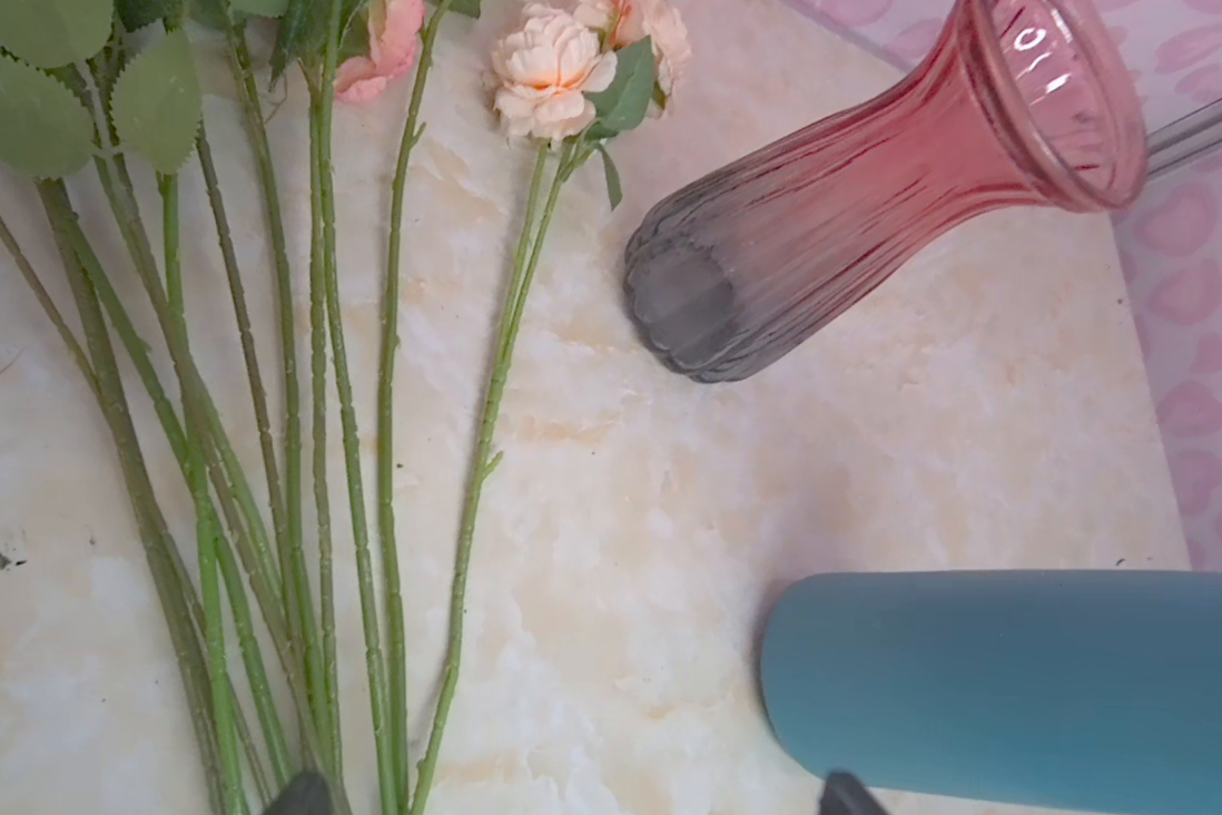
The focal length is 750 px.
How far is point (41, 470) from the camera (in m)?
0.261
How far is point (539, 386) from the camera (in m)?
0.374
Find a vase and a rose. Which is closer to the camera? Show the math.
Vase: at (1015, 121), depth ≈ 23.8 cm
Rose: at (555, 61), depth ≈ 37.2 cm
Comparison: 23.8 < 37.2
Closer to the camera: vase
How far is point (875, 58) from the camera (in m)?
0.624
